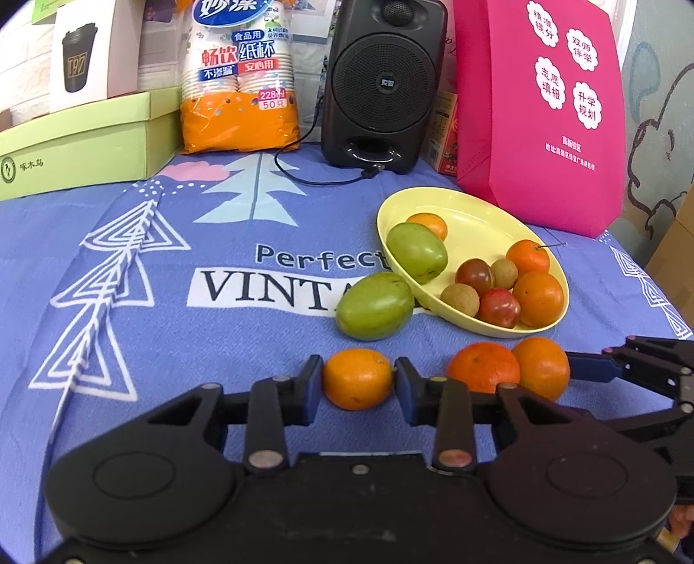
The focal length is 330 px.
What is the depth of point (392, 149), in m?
0.365
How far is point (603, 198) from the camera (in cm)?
36.9
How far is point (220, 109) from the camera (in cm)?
30.5
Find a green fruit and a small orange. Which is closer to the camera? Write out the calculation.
Green fruit: at (375, 305), depth ≈ 17.9 cm
Small orange: at (357, 377), depth ≈ 13.9 cm
Comparison: 13.9 < 17.9
Closer: small orange
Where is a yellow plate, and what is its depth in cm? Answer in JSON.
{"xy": [477, 216], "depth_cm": 33.0}
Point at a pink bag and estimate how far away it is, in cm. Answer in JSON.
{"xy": [547, 112], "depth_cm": 30.2}
